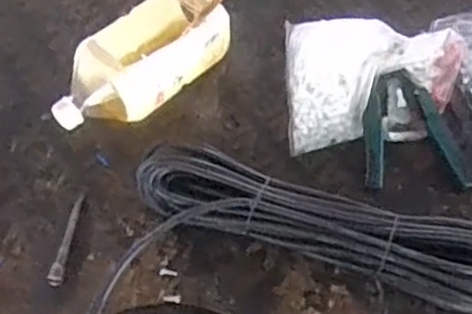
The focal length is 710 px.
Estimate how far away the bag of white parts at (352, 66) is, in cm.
77.6
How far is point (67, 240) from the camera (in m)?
0.682
